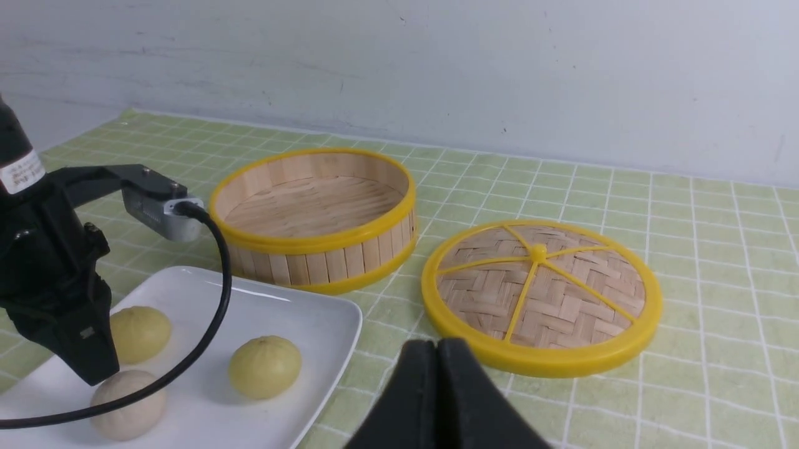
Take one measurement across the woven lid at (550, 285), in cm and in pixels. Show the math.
True span ≈ 21.4 cm
Edge pixels: (427, 285), (656, 285)
Span in the image = 656 - 427 = 229 px
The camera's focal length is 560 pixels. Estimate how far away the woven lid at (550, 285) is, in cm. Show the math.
Distance = focal length × true span / span in the image = 560 × 21.4 / 229 = 52.3 cm
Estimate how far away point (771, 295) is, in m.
0.538
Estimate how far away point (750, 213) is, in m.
0.663
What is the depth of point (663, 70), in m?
0.696
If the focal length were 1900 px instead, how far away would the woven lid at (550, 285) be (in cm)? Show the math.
Distance = focal length × true span / span in the image = 1900 × 21.4 / 229 = 177.6 cm
